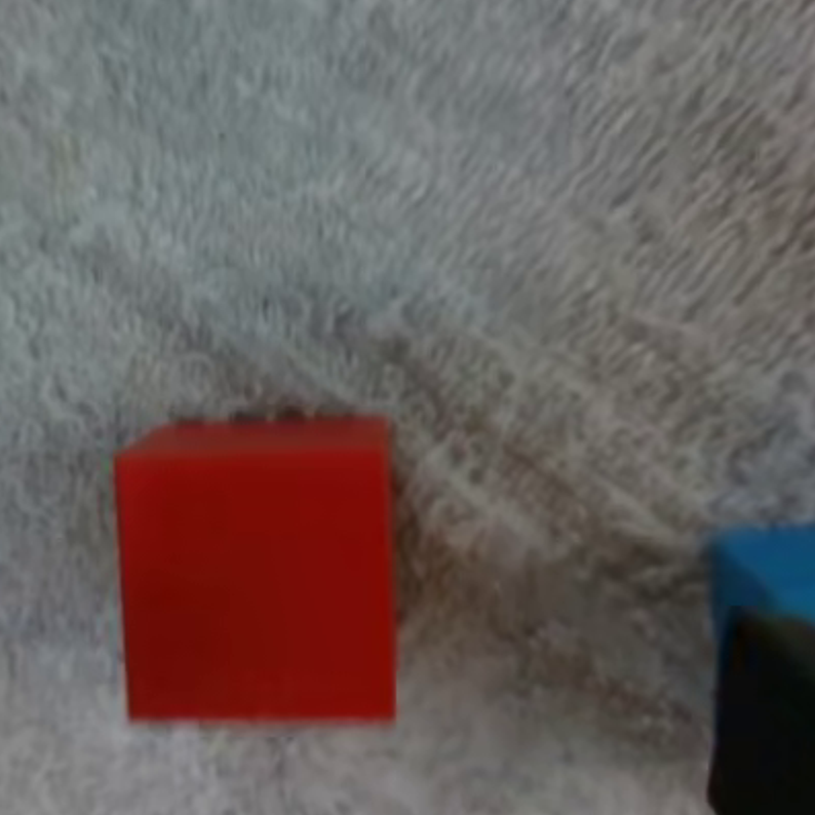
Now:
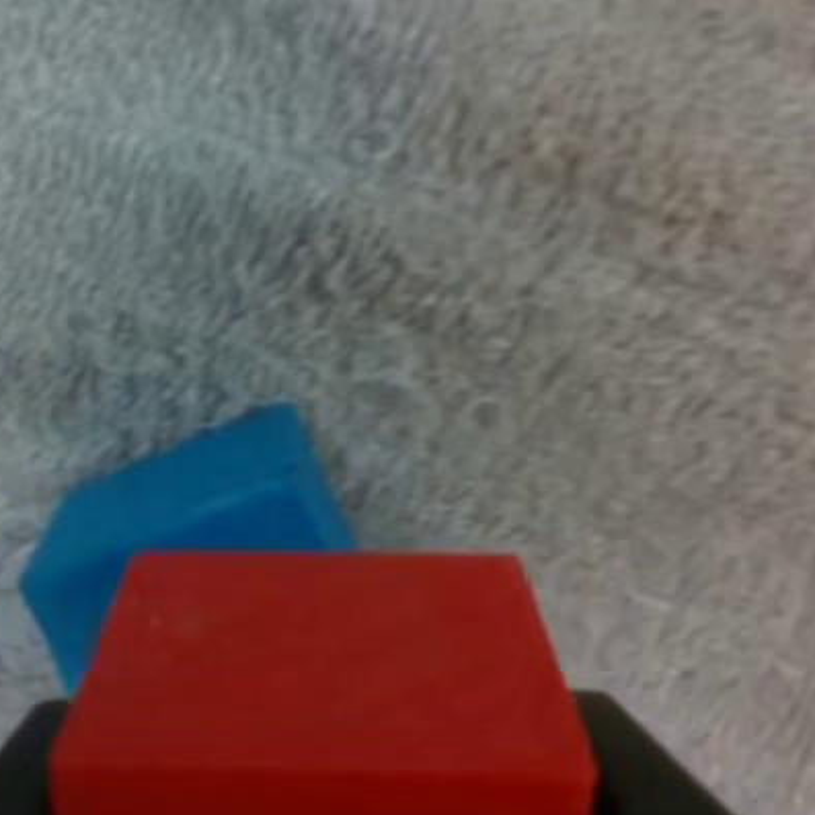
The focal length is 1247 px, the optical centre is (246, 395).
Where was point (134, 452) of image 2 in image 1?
[794, 520]
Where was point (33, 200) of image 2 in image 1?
[801, 263]
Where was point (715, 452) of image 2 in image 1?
out of view
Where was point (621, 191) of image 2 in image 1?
out of view
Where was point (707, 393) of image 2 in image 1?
out of view
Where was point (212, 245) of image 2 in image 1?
out of view
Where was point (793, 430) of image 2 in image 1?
out of view
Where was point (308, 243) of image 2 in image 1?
out of view
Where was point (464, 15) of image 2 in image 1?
out of view
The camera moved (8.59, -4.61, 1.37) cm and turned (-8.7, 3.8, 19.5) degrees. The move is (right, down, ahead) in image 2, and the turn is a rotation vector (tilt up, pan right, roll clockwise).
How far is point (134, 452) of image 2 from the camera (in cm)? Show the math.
Match in image 1: (794, 520)
Lens distortion: small
Without the rotation = (794, 520) rotated by (8.7, -3.8, -19.5) degrees = (681, 160)
Parallax in x = 681 - 134 = 547 px
Pixels from centre = 681 - 246 = 435 px
Depth = (focal length · move right - pixels from centre · move ahead) / parallax = (1247 · 8.59 - 435 · 1.37) / 547 = (10711.73 - 595.95) / 547 = 10115.78 / 547 = 18.5 cm
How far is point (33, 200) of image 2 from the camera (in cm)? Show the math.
Match in image 1: (801, 263)
Lens distortion: small
Without the rotation = (801, 263) rotated by (8.7, -3.8, -19.5) degrees = (617, -92)
Parallax in x = 617 - 33 = 584 px
Pixels from centre = 617 - 246 = 371 px
Depth = (focal length · move right - pixels from centre · move ahead) / parallax = (1247 · 8.59 - 371 · 1.37) / 584 = (10711.73 - 508.27) / 584 = 10203.46 / 584 = 17.5 cm
